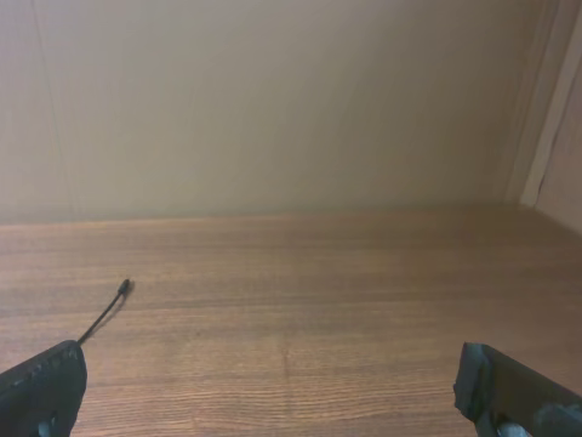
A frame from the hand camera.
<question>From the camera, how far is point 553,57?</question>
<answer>626 mm</answer>
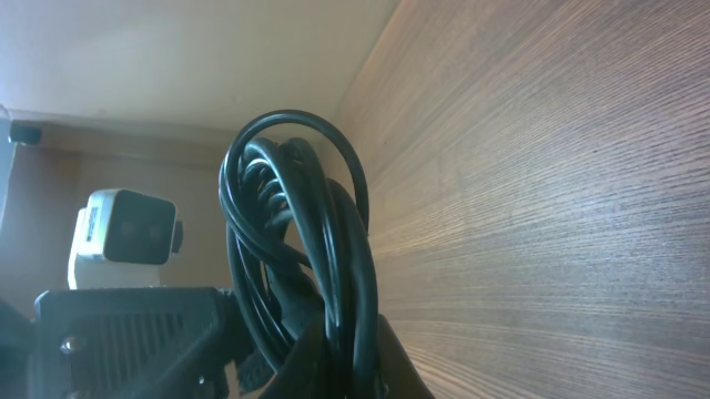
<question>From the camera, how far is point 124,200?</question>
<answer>206 mm</answer>
